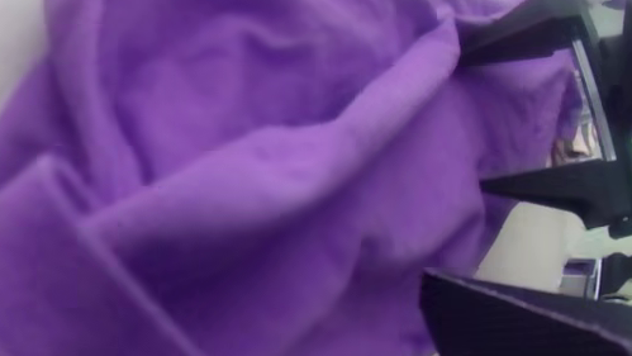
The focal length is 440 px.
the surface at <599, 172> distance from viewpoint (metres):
0.194
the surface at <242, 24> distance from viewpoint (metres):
0.108
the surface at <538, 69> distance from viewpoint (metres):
0.285
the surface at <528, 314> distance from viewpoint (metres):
0.064
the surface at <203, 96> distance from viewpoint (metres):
0.101
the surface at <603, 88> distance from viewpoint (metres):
0.206
